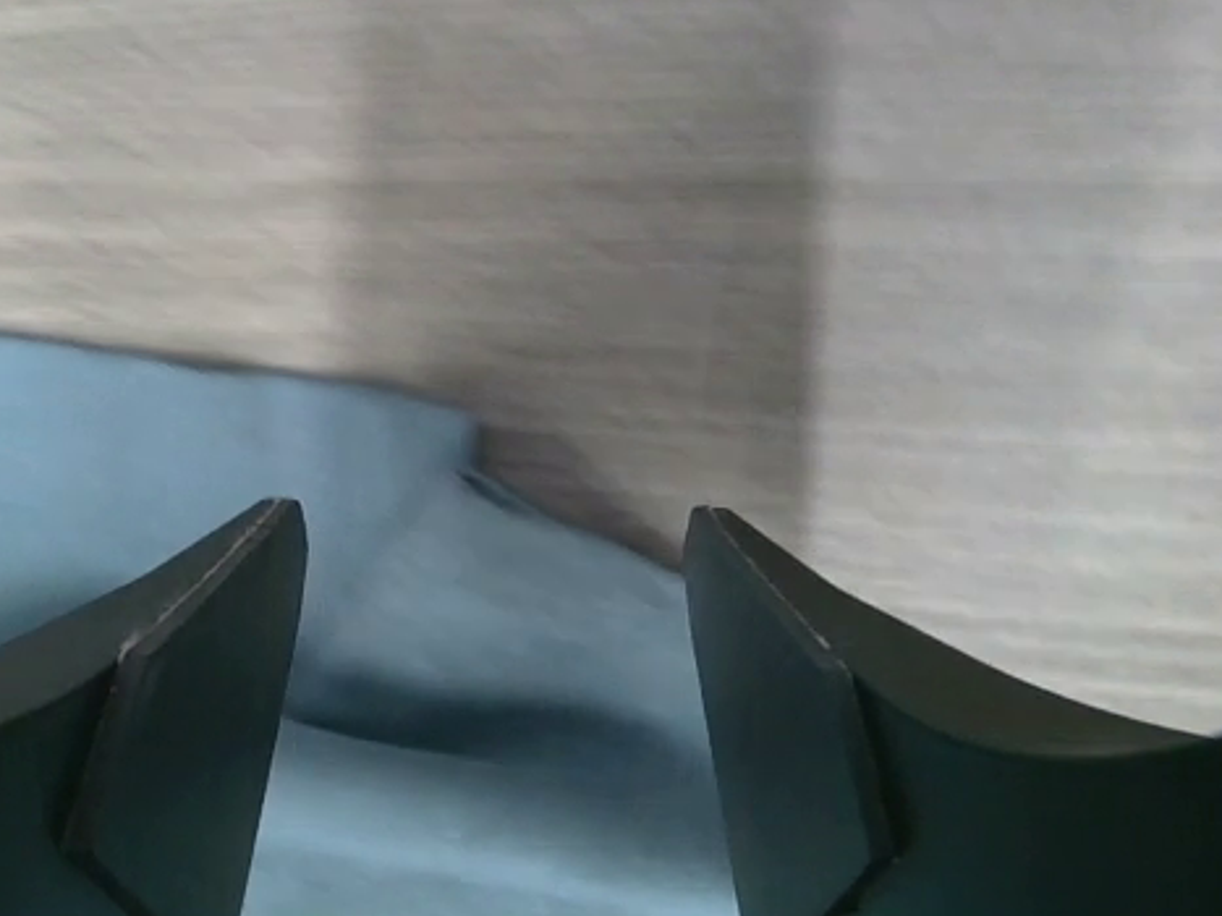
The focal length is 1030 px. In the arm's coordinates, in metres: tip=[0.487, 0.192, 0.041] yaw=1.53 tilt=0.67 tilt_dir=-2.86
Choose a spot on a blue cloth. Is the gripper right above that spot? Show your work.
Blue cloth: pixel (493, 844)
Spot straight below the gripper: (519, 483)
Error right in the picture ≈ -0.001 m
Error up in the picture ≈ -0.062 m
Picture right, in the arm's axes = (cos(yaw), sin(yaw)) = (cos(1.53), sin(1.53)) = (0.041, 0.999)
Picture up, in the arm's axes = (-sin(yaw), cos(yaw)) = (-0.999, 0.041)
Move = error right * picture right + error up * picture up = -0.001 * (0.041, 0.999) + (-0.062) * (-0.999, 0.041) = (0.062, -0.004) m
New position = tip + move = (0.487, 0.192) + (0.062, -0.004) = (0.549, 0.188) m
Length of the move = sqrt(0.062^2 + (-0.004)^2) = 0.062 m
Lined up (within 0.02 m)? 0.062 >= 0.02, so no
